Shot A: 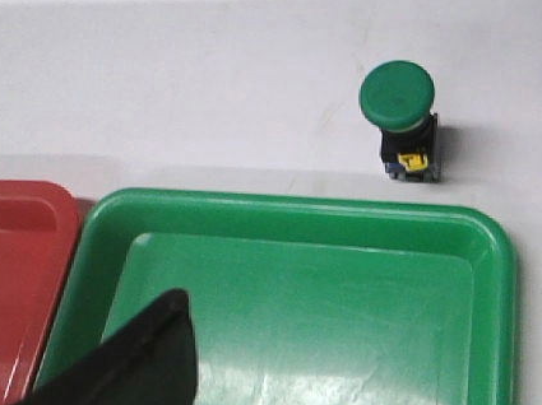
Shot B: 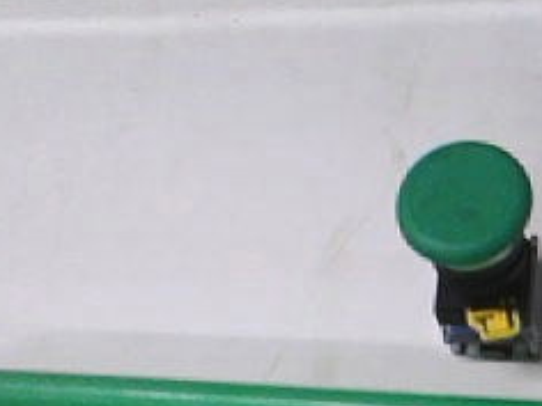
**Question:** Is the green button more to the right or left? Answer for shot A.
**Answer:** right

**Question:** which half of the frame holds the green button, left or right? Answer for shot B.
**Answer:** right

